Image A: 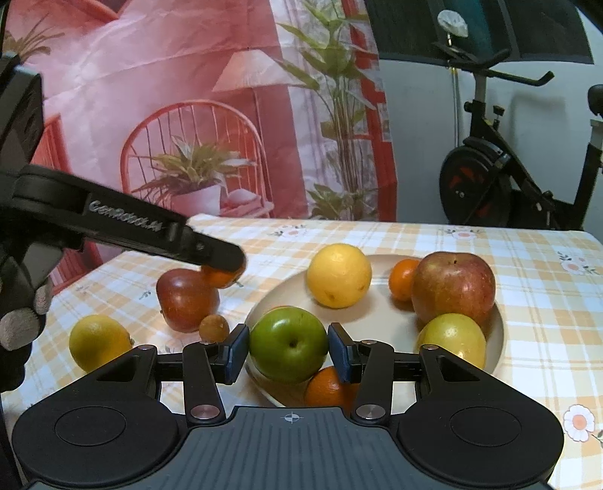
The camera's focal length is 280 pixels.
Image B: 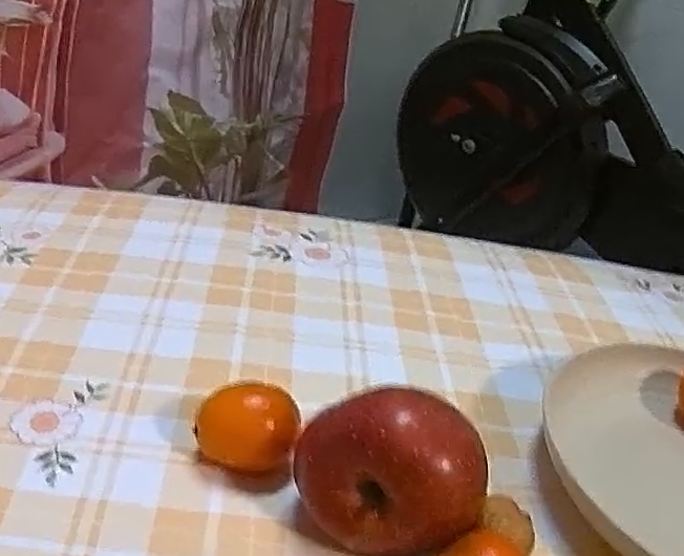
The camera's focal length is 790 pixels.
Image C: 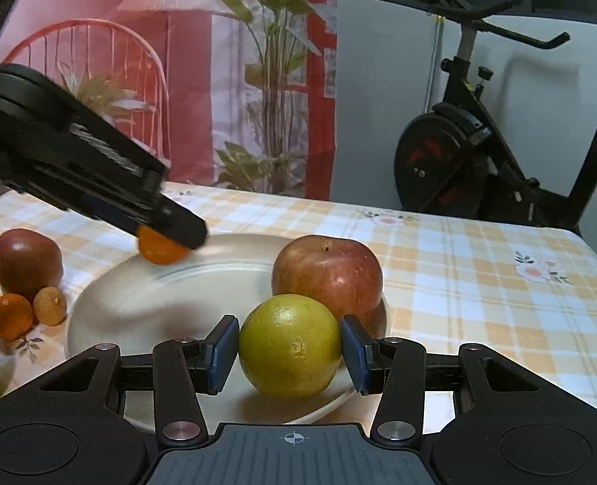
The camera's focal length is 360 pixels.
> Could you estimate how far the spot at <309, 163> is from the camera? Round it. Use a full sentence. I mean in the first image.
Along the camera's viewing axis, the spot at <309, 163> is 33 in out.
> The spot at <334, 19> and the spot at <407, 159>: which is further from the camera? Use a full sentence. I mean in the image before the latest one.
Comparing the spot at <407, 159> and the spot at <334, 19>, the more distant object is the spot at <407, 159>.
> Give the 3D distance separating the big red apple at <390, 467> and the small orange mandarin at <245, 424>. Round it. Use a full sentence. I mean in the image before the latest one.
The big red apple at <390, 467> and the small orange mandarin at <245, 424> are 3 in apart.
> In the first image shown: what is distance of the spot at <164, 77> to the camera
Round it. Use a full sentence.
The spot at <164, 77> is at a depth of 22 in.
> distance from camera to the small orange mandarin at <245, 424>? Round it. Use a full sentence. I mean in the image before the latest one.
The small orange mandarin at <245, 424> is at a depth of 11 in.
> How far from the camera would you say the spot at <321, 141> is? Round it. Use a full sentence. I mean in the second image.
Judging by eye, the spot at <321, 141> is 45 in from the camera.
